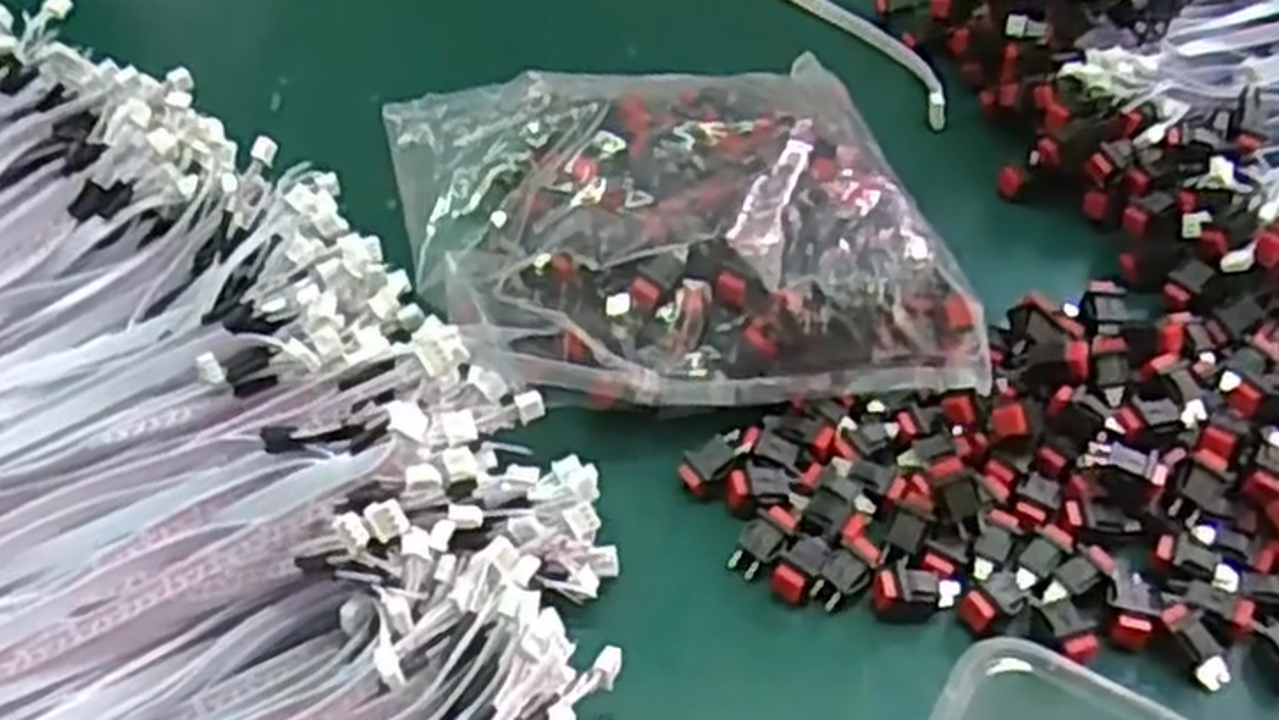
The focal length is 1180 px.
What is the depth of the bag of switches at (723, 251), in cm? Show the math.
Opposite edges: (414, 286), (956, 259)
Physical size ≈ 20.6 cm
Size in the image = √((956 − 414)² + (286 − 259)²) = 543 px
Depth = focal length × physical size / size in the image = 1180 × 20.6 / 543 = 44.8 cm
